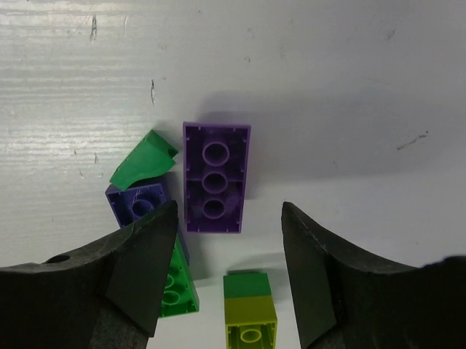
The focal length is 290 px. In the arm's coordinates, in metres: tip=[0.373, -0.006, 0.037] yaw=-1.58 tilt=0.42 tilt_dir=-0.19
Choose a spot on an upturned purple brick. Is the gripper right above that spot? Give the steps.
Upturned purple brick: at (215, 177)
Where the gripper would land: (228, 204)
Offset right in the picture ≈ -0.006 m
Offset up in the picture ≈ 0.015 m
Picture right, in the arm's axes = (cos(yaw), sin(yaw)) = (cos(-1.58), sin(-1.58)) = (-0.009, -1.000)
Picture up, in the arm's axes = (-sin(yaw), cos(yaw)) = (1.000, -0.009)
Move = offset right × picture right + offset up × picture up = -0.006 × (-0.009, -1.000) + 0.015 × (1.000, -0.009) = (0.015, 0.006) m
Target = tip + move = (0.373, -0.006) + (0.015, 0.006) = (0.388, 0.000) m
Length of the move = √(0.015² + 0.006²) = 0.016 m
Lined up (within 0.02 m)? 0.016 < 0.02, so yes
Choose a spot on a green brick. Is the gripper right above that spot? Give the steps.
Green brick: at (175, 287)
Where the gripper would land: (228, 204)
Offset right in the picture ≈ -0.035 m
Offset up in the picture ≈ -0.062 m
Picture right, in the arm's axes = (cos(yaw), sin(yaw)) = (cos(-1.58), sin(-1.58)) = (-0.009, -1.000)
Picture up, in the arm's axes = (-sin(yaw), cos(yaw)) = (1.000, -0.009)
Move = offset right × picture right + offset up × picture up = -0.035 × (-0.009, -1.000) + (-0.062) × (1.000, -0.009) = (-0.062, 0.036) m
Target = tip + move = (0.373, -0.006) + (-0.062, 0.036) = (0.311, 0.030) m
Length of the move = √((-0.062)² + 0.036²) = 0.072 m
Lined up (within 0.02 m)? 0.072 ≥ 0.02, so no
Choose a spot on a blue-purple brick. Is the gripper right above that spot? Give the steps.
Blue-purple brick: at (137, 203)
Where the gripper would land: (228, 204)
Offset right in the picture ≈ -0.052 m
Offset up in the picture ≈ -0.004 m
Picture right, in the arm's axes = (cos(yaw), sin(yaw)) = (cos(-1.58), sin(-1.58)) = (-0.009, -1.000)
Picture up, in the arm's axes = (-sin(yaw), cos(yaw)) = (1.000, -0.009)
Move = offset right × picture right + offset up × picture up = -0.052 × (-0.009, -1.000) + (-0.004) × (1.000, -0.009) = (-0.004, 0.052) m
Target = tip + move = (0.373, -0.006) + (-0.004, 0.052) = (0.369, 0.046) m
Length of the move = √((-0.004)² + 0.052²) = 0.052 m
Lined up (within 0.02 m)? 0.052 ≥ 0.02, so no
